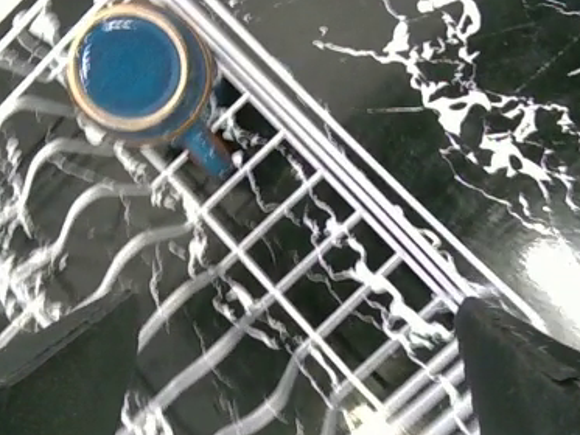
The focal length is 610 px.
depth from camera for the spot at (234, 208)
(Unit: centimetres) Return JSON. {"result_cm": 34.9}
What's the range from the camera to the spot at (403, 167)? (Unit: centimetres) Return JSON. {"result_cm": 33.1}
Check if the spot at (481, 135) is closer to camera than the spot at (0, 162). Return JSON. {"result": true}
